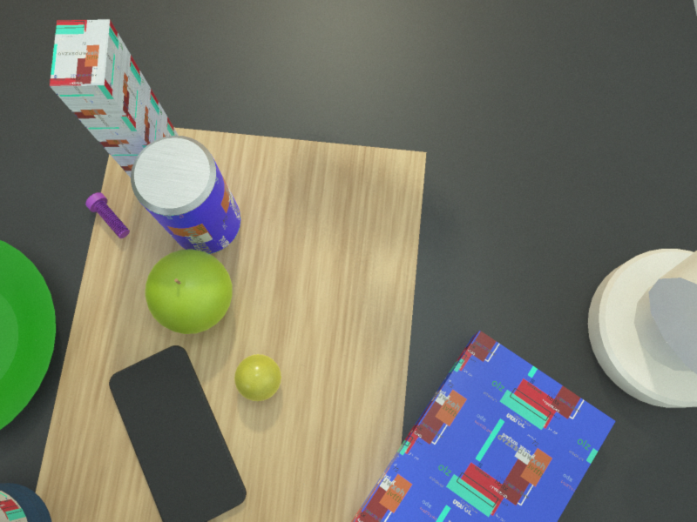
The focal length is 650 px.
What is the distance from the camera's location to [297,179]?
2.053ft

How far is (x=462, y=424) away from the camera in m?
0.535

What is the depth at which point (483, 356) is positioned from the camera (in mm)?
549

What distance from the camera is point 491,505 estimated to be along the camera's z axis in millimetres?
519

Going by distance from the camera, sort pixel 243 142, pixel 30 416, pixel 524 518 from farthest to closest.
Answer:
pixel 243 142 > pixel 30 416 > pixel 524 518

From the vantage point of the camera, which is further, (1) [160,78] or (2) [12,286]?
(1) [160,78]

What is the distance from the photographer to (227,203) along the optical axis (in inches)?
21.63

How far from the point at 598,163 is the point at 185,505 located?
0.490 metres

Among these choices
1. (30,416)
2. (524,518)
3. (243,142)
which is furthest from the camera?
(243,142)

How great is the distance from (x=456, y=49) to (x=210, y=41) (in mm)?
251

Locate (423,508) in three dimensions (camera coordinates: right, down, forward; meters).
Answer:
(0.060, 0.198, 0.519)

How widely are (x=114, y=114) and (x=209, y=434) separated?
0.275 meters

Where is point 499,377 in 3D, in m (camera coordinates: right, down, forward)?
(0.127, 0.097, 0.545)

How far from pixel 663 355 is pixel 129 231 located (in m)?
0.478

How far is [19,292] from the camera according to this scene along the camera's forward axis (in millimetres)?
591

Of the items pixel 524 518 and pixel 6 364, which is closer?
pixel 524 518

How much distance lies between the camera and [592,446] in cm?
53.0

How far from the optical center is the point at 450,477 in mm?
525

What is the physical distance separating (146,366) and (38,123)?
0.272 metres

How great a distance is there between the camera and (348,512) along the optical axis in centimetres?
54.9

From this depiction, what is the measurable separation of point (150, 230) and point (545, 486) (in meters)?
0.415

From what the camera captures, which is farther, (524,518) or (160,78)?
(160,78)

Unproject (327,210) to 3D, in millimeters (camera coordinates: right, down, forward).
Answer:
(-20, -48, 617)
